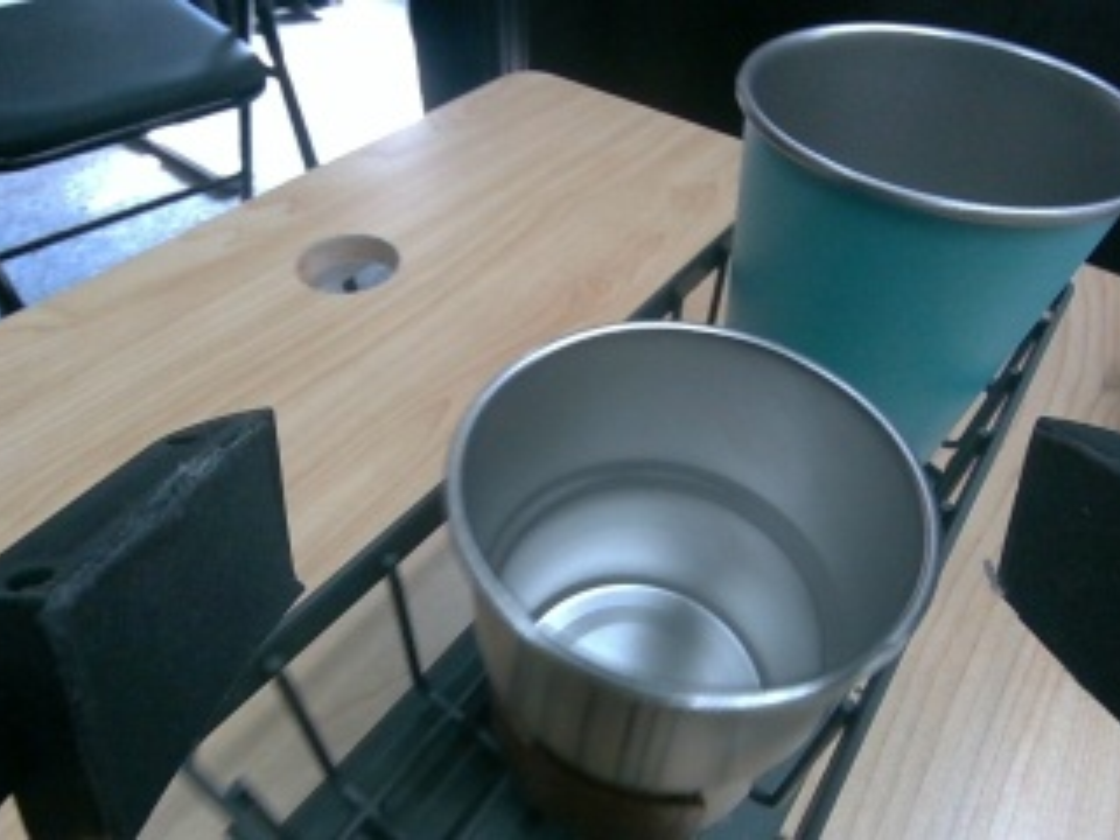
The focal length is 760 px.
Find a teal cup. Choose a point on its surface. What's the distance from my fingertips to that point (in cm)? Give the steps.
Where the fingertips would meet: pixel (639, 470), depth ≈ 11.4 cm
Teal cup: pixel (936, 225), depth ≈ 13.4 cm
Forward = object depth - fingertip depth = 13.4 - 11.4 = 2.0 cm
Right of the fingertips ≈ 5.5 cm
Down from the fingertips ≈ -4.2 cm
Total distance = √(forward² + right² + down²) = √(2.0² + 5.5² + (-4.2)²) = 7.2 cm
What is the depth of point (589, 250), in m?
0.393
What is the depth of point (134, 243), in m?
1.346
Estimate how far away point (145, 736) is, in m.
0.067
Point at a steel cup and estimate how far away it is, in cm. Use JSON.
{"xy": [691, 561], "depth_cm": 18.9}
